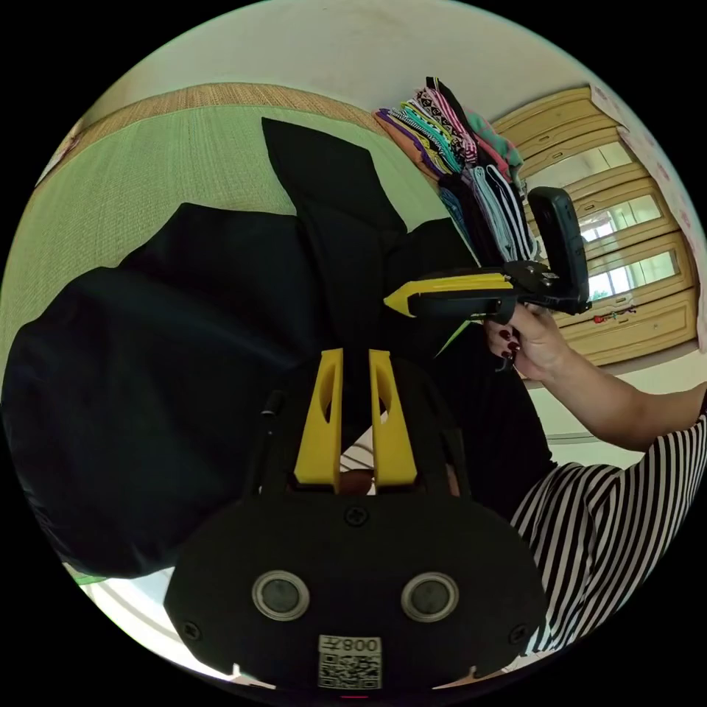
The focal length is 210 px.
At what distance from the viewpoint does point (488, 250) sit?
1.988 feet

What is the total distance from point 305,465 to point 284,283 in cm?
19.1

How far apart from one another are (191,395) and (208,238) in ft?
0.529

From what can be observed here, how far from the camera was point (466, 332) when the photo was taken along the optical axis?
1.445 ft

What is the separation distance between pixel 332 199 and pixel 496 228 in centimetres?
64.5

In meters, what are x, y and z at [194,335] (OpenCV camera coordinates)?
(-0.142, -0.021, 0.148)

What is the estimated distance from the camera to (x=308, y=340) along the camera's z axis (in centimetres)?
21.0

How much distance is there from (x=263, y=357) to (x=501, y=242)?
85.5 centimetres

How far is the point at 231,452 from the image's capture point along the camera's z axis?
0.152 meters

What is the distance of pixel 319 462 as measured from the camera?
6.6 centimetres

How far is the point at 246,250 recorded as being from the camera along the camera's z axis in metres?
0.185

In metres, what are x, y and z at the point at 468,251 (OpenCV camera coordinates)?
(0.394, -0.376, 0.601)

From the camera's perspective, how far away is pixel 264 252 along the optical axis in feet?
0.641

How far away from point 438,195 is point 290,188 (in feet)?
2.197

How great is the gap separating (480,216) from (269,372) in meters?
0.844

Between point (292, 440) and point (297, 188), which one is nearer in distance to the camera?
point (292, 440)

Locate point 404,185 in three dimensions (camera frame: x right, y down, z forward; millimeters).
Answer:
(145, -512, 474)

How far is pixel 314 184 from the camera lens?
0.934 ft

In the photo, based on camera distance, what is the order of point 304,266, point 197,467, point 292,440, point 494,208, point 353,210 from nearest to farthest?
point 292,440, point 197,467, point 304,266, point 353,210, point 494,208

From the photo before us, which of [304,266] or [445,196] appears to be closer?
[304,266]

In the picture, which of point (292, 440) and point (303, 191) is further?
point (303, 191)

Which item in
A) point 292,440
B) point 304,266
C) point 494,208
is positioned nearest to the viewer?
point 292,440

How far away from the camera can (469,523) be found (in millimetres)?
42
